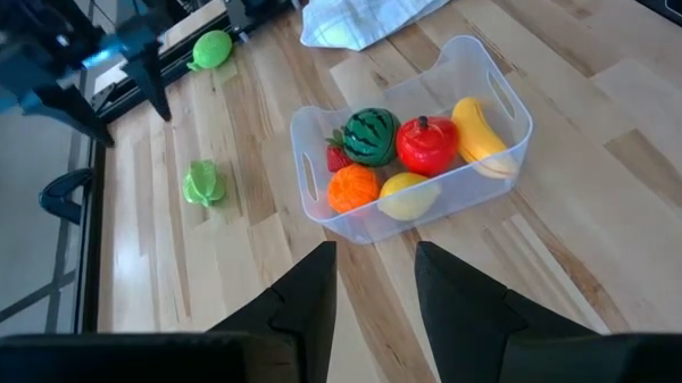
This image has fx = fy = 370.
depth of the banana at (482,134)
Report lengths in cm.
32.4
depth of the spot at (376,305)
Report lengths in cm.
33.3
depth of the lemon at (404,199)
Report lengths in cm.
29.5
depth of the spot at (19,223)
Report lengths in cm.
223.6
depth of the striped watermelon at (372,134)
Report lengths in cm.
34.3
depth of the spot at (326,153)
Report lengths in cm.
37.5
